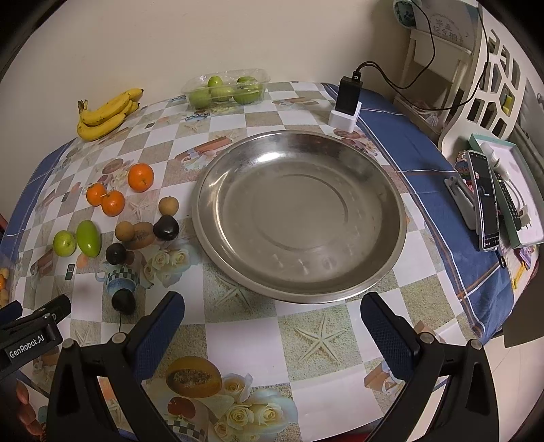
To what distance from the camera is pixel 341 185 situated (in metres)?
0.257

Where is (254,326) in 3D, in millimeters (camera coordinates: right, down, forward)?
(-15, 82, 171)

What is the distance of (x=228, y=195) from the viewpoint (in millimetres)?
243

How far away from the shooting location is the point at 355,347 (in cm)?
15.6

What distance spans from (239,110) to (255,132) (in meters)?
0.098

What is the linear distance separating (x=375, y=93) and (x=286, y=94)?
1.016 ft

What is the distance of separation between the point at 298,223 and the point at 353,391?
0.595 feet

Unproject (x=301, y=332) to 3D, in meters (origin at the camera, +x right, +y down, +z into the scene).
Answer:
(0.027, 0.086, 0.168)

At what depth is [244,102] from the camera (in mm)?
372

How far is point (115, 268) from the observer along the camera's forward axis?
195 millimetres

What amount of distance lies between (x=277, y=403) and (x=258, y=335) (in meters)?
0.065

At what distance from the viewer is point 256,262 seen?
20.4 cm

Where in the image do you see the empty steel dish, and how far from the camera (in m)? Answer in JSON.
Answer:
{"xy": [299, 218], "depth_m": 0.232}

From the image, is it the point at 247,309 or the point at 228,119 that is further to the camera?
the point at 228,119

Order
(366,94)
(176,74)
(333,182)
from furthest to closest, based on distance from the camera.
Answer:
(366,94)
(176,74)
(333,182)

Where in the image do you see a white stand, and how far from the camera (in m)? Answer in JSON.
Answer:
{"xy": [342, 120], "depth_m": 0.321}

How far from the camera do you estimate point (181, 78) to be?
40.8 cm

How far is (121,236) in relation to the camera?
0.662ft

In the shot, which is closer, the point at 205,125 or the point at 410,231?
the point at 410,231
